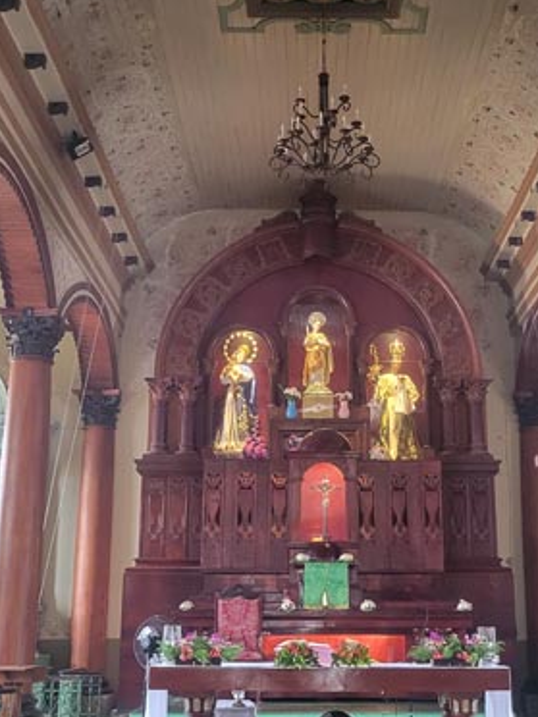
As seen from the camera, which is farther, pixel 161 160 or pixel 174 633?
pixel 161 160

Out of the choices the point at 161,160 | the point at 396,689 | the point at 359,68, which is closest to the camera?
the point at 396,689

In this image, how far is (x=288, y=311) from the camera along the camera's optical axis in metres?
15.4

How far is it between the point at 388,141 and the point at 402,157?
0.55 metres

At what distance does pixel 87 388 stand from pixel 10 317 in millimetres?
3890

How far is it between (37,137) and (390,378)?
651 cm

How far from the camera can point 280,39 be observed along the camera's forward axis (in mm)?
10717

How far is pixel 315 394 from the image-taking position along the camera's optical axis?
1460cm

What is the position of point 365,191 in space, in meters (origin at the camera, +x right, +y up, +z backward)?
(1.41, 2.43, -15.00)

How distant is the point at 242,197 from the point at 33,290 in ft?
15.9

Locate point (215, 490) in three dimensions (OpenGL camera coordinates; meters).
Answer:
(-0.73, -1.79, -14.00)

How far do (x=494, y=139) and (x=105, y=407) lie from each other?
6659mm

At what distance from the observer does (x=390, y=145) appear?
13.3 metres

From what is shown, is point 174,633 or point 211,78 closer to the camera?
point 174,633

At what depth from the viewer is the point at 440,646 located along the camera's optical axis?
8290mm

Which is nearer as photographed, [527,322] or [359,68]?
[359,68]

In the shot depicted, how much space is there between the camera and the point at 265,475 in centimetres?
1405

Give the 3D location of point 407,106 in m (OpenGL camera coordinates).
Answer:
(1.65, 2.98, -12.19)

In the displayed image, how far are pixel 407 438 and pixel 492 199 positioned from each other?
352 centimetres

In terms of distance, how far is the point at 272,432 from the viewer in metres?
14.2

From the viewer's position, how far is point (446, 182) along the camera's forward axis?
46.9 ft

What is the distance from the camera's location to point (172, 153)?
528 inches

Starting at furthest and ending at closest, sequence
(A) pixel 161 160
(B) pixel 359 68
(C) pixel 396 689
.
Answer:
(A) pixel 161 160
(B) pixel 359 68
(C) pixel 396 689
